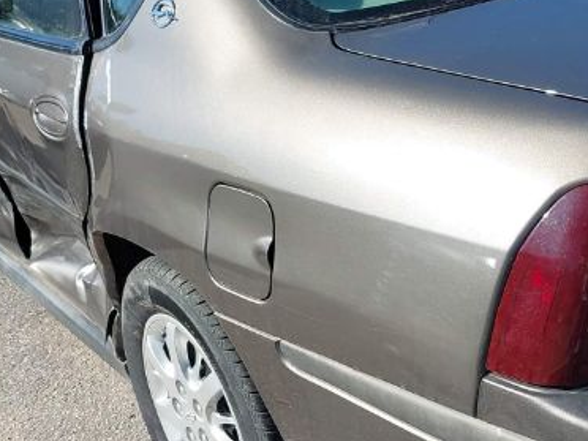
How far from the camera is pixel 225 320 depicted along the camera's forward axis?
2.35m

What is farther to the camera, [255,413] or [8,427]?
[8,427]

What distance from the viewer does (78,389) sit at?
12.3ft

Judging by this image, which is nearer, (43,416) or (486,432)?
(486,432)

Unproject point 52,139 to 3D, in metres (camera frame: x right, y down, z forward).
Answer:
(-0.59, -0.20, 2.96)

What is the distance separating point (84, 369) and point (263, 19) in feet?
6.26

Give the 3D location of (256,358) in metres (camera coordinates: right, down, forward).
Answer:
(-0.07, 0.27, 2.29)

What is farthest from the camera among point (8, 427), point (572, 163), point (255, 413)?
point (8, 427)

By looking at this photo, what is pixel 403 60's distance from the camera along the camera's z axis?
207 centimetres

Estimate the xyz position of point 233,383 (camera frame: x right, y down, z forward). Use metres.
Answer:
(-0.12, 0.34, 2.44)

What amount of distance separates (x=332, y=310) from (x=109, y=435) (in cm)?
163

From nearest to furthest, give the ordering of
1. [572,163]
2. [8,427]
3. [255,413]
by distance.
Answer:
1. [572,163]
2. [255,413]
3. [8,427]

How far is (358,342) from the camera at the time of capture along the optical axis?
2.00m

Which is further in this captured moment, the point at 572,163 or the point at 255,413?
the point at 255,413

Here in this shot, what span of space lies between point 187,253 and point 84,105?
1.82ft

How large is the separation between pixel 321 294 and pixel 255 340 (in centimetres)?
28

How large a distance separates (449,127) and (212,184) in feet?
1.94

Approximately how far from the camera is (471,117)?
185 cm

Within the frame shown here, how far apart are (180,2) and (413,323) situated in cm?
97

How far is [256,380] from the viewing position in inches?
91.9

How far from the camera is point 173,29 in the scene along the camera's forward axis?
2490mm

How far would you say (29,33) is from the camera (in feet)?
10.2

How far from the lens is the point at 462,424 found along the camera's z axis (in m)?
1.86
